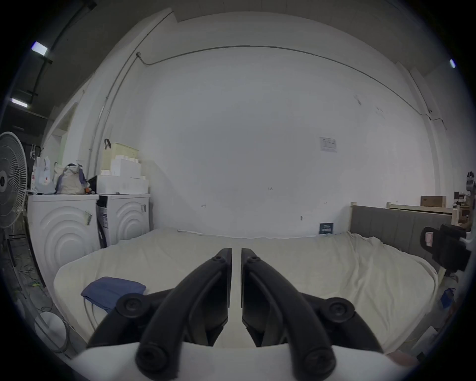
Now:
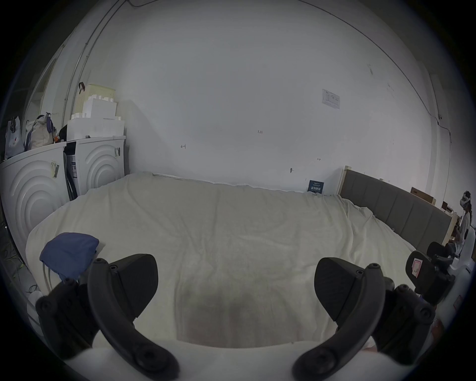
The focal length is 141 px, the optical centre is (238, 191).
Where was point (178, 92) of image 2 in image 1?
[195, 156]
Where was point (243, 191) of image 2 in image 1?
[260, 243]
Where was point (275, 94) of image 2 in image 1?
[278, 151]
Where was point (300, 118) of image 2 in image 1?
[303, 170]
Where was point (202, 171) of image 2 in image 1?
[222, 227]
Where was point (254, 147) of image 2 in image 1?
[266, 202]
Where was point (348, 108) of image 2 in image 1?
[344, 147]
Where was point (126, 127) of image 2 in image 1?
[149, 186]
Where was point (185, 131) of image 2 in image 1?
[204, 192]
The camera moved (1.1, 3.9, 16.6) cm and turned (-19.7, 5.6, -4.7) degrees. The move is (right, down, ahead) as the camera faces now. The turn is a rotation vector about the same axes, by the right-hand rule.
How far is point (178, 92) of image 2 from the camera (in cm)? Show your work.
Same point in image 1: (195, 156)
Lens distortion: too large to triangulate
Depth by eye ≈ 97.5 cm
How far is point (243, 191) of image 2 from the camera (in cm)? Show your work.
Same point in image 1: (260, 243)
Lens distortion: small
Without the rotation = (260, 243) rotated by (19.7, -5.6, 4.7) degrees = (243, 193)
Parallax in y = 193 − 191 = 2 px, too small to triangulate
Depth by eye ≈ 96.6 cm
